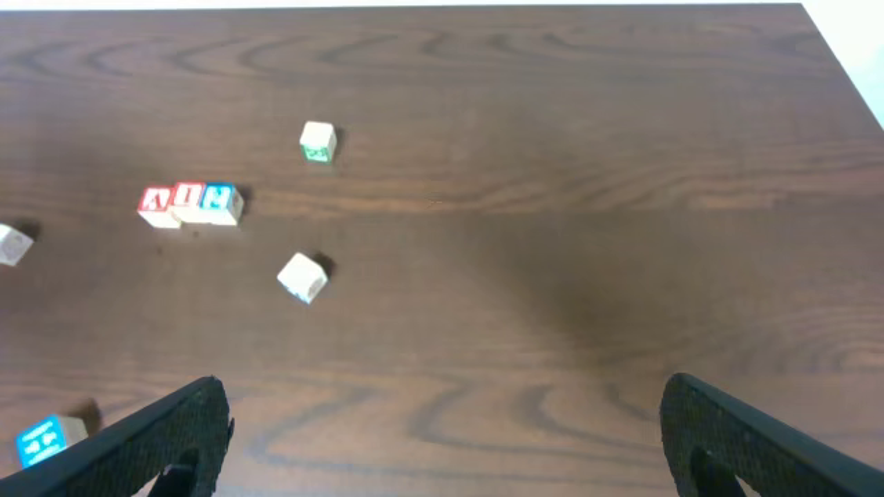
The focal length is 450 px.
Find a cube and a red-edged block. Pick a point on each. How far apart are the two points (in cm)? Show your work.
Cube: pixel (301, 276), depth: about 41.2 cm
Red-edged block: pixel (155, 207), depth: about 44.3 cm
Difference across the image: about 17.0 cm
Depth difference = 44.3 - 41.2 = 3.1 cm
Straight-line distance = sqrt(difference across the image^2 + depth difference^2) = sqrt(17.0^2 + 3.1^2) = 17.3 cm
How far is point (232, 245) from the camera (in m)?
0.46
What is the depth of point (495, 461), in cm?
37.1
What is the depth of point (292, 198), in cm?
48.5
